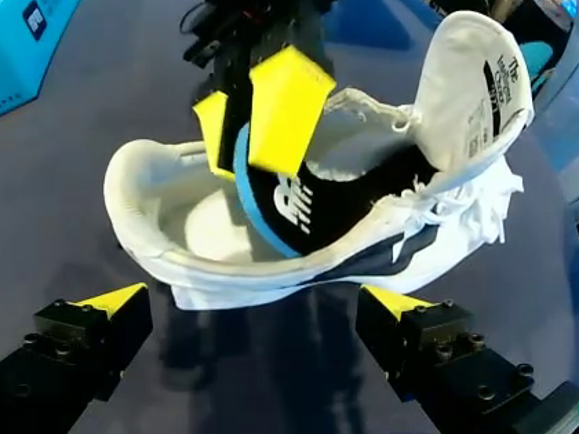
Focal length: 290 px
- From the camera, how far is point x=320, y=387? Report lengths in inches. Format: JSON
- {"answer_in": 7.1}
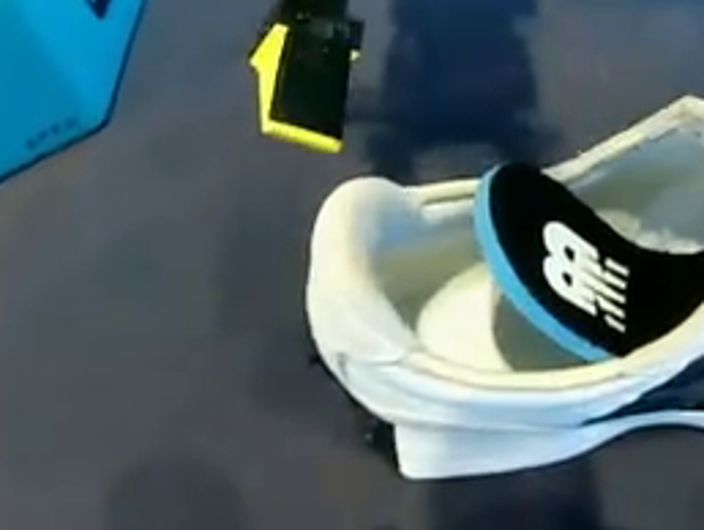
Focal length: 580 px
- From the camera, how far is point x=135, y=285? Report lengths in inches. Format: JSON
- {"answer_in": 12.3}
